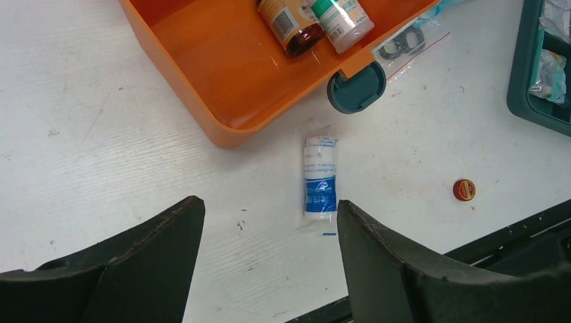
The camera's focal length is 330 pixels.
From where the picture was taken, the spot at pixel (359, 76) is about 248 mm away.
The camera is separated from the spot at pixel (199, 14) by 333 mm.
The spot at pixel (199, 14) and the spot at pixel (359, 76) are 186 mm apart.
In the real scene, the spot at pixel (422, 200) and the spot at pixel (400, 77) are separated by 145 mm, point to point.
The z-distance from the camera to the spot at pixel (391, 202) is 370 mm.
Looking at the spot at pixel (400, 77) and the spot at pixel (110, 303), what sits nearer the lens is the spot at pixel (110, 303).
